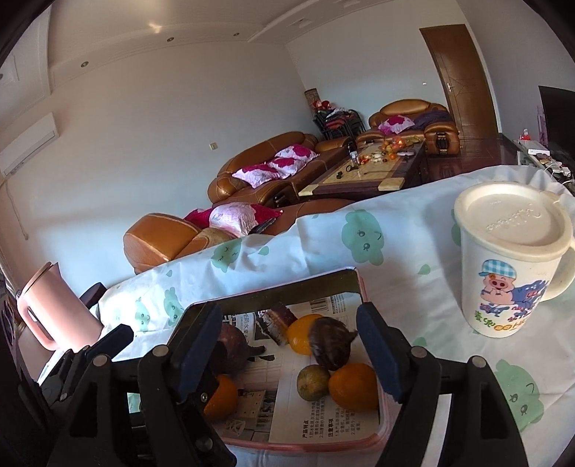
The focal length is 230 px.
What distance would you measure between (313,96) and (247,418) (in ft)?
15.847

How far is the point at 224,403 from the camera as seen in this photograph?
13.9cm

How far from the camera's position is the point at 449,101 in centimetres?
260.5

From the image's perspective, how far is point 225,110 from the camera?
2.778 metres

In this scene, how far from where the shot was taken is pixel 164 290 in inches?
12.20

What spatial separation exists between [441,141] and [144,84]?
12.487 feet

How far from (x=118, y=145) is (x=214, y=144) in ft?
4.140

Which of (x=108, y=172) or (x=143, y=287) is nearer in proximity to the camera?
(x=143, y=287)

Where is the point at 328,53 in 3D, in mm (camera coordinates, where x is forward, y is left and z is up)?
(3256, -760, 3437)

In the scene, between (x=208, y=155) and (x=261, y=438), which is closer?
(x=261, y=438)

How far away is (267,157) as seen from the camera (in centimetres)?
288.8

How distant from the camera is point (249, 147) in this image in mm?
3083

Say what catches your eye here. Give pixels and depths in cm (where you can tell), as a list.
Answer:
- greenish citrus (313, 382): 13.6 cm
- lidded white mug (507, 272)
- pink container (53, 309)
- dark fruit (330, 342): 14.3 cm
- box (356, 283)

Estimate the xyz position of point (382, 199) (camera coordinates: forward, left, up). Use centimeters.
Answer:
(24.9, -11.1, 4.1)

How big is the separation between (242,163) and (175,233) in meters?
1.739

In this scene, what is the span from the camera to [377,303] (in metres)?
0.203

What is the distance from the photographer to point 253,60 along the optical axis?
10.033 ft

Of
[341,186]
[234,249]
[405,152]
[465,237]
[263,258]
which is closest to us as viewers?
[465,237]
